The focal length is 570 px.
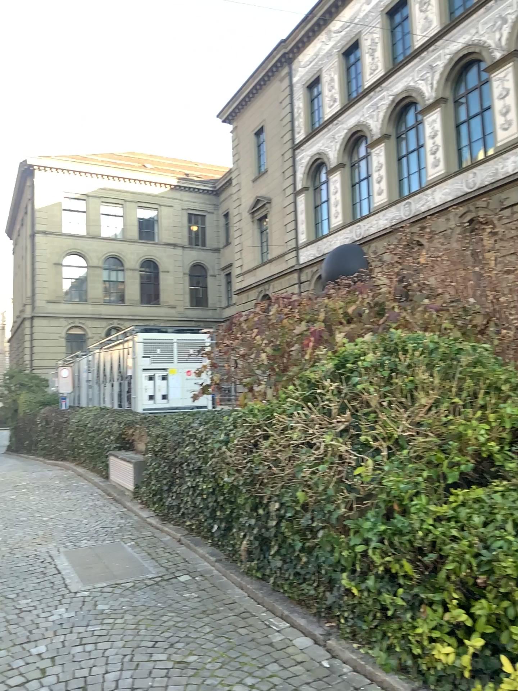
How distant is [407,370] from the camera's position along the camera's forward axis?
400 centimetres

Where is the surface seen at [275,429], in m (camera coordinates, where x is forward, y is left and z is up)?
(4.73, -0.14, -0.75)

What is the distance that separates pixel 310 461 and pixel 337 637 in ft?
3.79

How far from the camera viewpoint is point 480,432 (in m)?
3.36

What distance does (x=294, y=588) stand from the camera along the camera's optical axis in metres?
4.17

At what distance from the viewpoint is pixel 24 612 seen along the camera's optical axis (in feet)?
14.0

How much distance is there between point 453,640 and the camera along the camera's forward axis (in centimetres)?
288

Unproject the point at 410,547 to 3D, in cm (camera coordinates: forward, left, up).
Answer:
(319, -85, -117)

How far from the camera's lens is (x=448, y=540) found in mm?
3016

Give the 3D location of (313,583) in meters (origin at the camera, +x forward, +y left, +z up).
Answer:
(3.97, -0.38, -1.70)

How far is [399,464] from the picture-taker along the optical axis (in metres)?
3.54

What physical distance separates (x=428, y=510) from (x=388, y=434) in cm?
69

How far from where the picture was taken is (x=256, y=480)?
4969 millimetres

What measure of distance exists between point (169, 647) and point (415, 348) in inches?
102

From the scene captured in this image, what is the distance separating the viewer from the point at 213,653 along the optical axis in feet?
11.7
